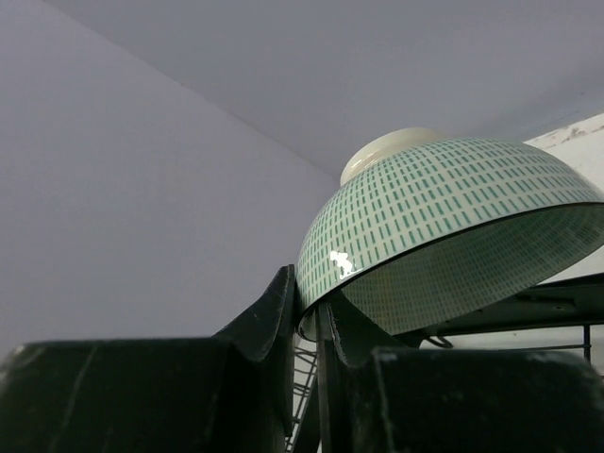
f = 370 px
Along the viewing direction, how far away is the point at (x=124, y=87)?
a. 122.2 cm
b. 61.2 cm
b
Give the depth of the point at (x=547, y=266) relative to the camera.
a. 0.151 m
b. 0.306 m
a
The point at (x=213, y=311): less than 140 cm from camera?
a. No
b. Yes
b
